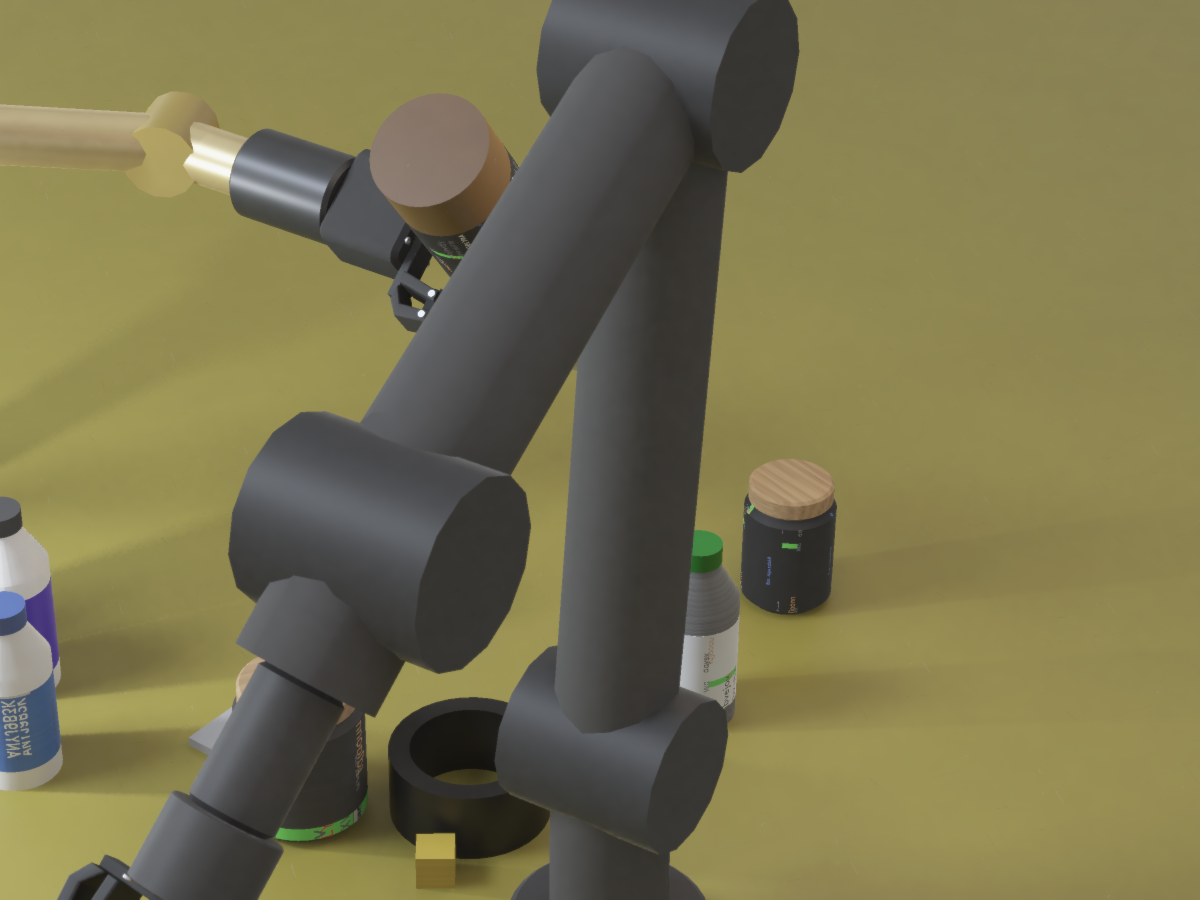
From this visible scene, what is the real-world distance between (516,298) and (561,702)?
35.4 cm

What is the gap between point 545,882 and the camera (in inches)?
67.57

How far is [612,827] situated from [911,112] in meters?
1.254

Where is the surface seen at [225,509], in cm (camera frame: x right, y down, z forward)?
(-27.5, 4.4, 211.4)

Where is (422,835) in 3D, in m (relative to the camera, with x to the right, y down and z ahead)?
(-0.109, 0.237, 1.769)

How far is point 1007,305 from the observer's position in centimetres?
239.0

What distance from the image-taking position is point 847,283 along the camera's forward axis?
2.418 m

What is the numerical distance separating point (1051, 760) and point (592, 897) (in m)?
0.382

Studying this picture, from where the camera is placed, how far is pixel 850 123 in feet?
8.786

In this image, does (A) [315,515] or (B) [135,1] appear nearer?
(A) [315,515]

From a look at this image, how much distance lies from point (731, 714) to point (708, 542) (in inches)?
5.14

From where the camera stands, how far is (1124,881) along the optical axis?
1778 millimetres

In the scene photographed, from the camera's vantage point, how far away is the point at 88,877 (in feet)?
4.202

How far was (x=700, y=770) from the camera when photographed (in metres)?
1.621

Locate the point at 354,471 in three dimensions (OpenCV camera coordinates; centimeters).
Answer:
(-10.6, 0.9, 124.3)

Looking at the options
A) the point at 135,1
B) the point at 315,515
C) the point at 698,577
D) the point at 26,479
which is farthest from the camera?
the point at 135,1

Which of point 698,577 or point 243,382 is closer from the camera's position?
point 698,577

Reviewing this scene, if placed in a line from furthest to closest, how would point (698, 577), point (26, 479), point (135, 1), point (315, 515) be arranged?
point (135, 1), point (26, 479), point (698, 577), point (315, 515)

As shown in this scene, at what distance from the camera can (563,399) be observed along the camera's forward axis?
7.391ft

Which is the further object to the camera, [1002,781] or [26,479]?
[26,479]

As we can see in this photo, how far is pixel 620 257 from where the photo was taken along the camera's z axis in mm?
1357

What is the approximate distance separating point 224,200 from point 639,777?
43.09 inches

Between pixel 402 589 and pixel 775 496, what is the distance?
775 millimetres
